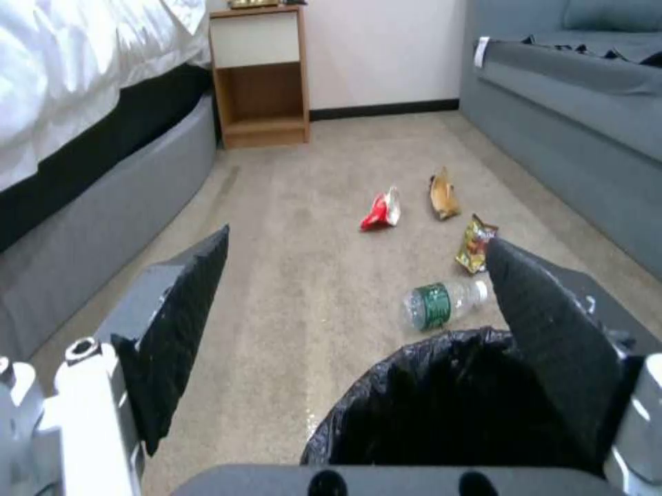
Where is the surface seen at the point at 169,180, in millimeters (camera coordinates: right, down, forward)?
(-505, -156, 1043)

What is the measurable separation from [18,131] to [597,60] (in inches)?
48.35

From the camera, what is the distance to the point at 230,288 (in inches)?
31.16

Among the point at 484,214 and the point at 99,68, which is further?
the point at 484,214

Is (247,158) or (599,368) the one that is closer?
(599,368)

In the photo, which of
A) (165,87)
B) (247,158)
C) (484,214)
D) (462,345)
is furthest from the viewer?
(247,158)

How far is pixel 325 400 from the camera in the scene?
1.832 ft

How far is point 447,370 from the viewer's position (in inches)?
9.34

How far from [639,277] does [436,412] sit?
0.787 m

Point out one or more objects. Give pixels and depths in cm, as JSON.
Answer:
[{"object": "bin", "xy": [442, 406], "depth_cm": 24.2}]

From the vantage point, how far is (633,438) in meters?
0.071

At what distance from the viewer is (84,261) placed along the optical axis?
0.754 m

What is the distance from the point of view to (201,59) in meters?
1.432

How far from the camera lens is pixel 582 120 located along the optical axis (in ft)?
2.889

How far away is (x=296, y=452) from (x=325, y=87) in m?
1.569

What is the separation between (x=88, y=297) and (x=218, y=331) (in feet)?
1.147

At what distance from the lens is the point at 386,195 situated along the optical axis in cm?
94.7

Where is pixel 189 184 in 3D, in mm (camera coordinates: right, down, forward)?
(-488, -162, 1152)
